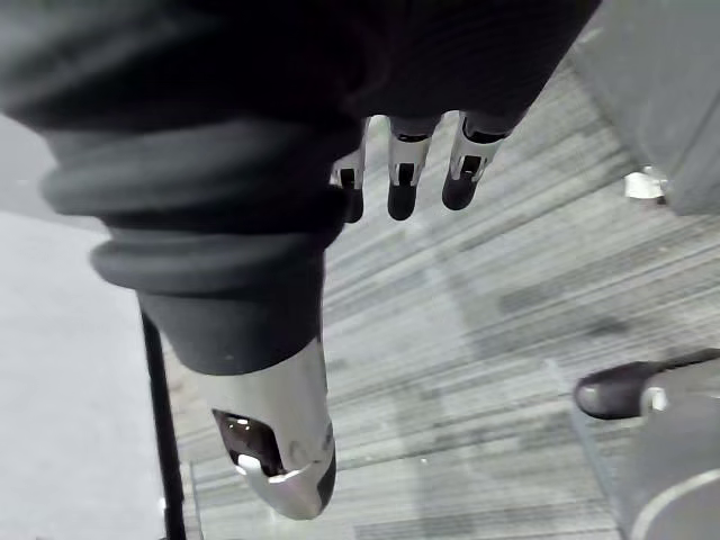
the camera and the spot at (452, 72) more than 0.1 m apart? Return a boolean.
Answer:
false
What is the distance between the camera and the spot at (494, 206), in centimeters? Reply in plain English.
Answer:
The spot at (494, 206) appears at a camera distance of 65.3 cm.
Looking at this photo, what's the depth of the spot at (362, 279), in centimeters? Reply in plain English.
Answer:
From the viewpoint of this photo, the spot at (362, 279) is 77.7 cm away.
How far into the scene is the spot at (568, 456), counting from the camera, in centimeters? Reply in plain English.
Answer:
From the viewpoint of this photo, the spot at (568, 456) is 53.6 cm away.
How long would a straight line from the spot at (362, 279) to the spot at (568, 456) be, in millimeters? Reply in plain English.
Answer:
The estimated distance from the spot at (568, 456) to the spot at (362, 279) is 490 mm.
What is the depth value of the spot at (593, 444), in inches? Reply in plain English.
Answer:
The distance from the camera to the spot at (593, 444) is 20.6 in.
